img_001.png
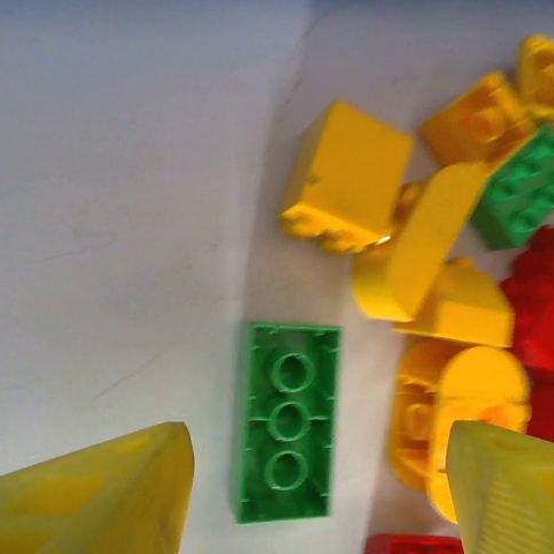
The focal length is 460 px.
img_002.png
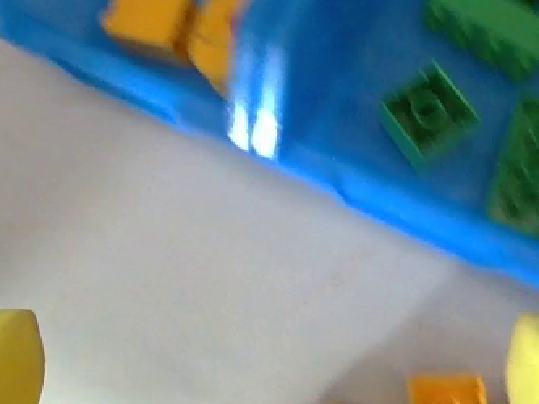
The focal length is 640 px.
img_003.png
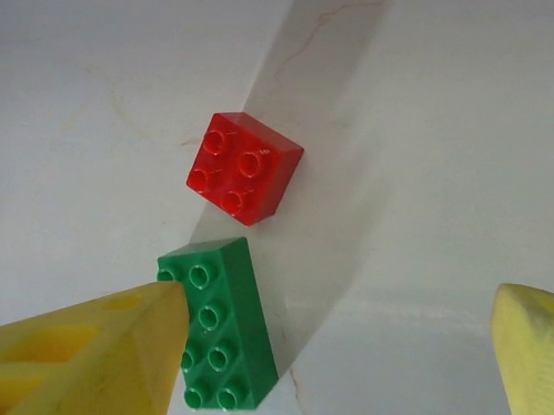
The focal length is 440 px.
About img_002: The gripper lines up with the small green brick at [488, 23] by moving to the right.
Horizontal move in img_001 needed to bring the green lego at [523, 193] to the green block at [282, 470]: left.
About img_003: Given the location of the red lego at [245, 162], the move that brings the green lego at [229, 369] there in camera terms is 0.01m right, 0.08m up and 0.01m back.
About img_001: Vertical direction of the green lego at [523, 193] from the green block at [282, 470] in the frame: up
